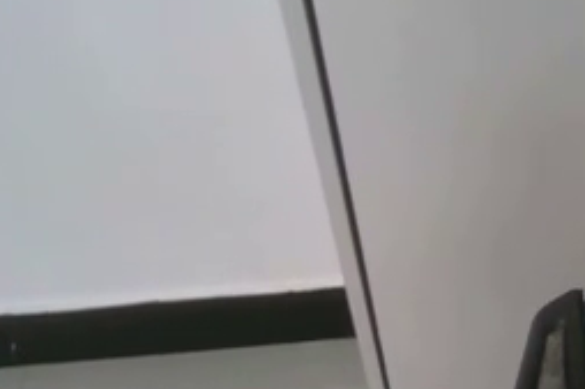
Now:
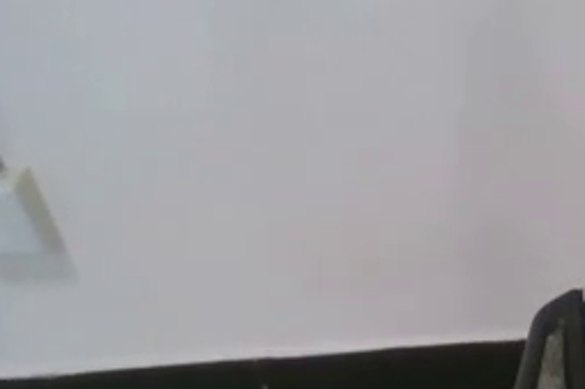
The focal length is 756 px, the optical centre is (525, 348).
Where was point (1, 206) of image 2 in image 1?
out of view
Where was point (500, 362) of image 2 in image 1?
[265, 316]
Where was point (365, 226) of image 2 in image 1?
[57, 168]
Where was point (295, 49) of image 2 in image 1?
out of view
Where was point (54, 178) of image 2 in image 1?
out of view
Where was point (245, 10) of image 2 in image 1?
out of view
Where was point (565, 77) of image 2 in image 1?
out of view
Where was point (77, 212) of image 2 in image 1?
out of view
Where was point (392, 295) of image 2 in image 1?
[114, 244]
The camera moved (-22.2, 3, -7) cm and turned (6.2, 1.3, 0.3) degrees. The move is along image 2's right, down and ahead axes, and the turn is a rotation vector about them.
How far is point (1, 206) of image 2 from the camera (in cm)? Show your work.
Match in image 1: out of view, so can't triangulate
Estimated depth ≈ 53.8 cm
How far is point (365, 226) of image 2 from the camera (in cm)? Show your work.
Match in image 1: (57, 168)
Lens distortion: small
Corrected for the turn = (57, 168) rotated by (-6.2, -1.3, -0.3) degrees = (42, 253)
Parallax in x = 42 - 365 = -323 px
Pixels from centre = 42 - 525 = -483 px
Depth = (focal length * move right - pixels from centre * move ahead) / parallax = (756 * (-22.2) - (-483) * (-7)) / (-323) = (-16783.2 - 3381) / (-323) = -20164.2 / (-323) = 62.4 cm
